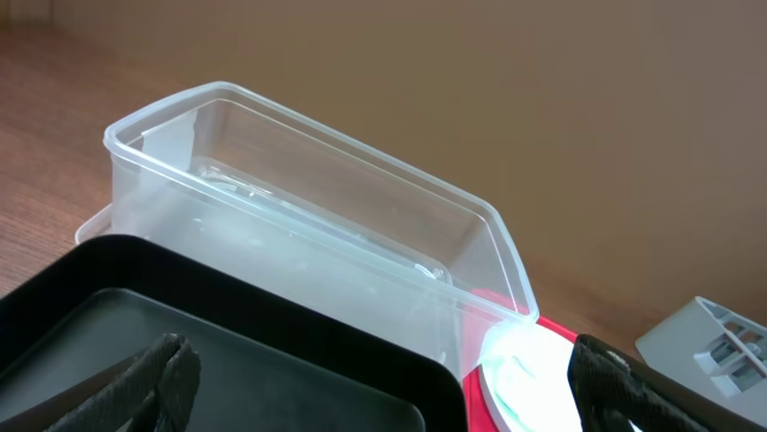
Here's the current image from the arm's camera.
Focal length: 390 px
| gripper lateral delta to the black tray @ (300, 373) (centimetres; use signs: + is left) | 5.9 |
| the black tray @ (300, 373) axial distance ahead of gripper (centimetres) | 12.5 |
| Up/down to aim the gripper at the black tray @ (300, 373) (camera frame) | down |
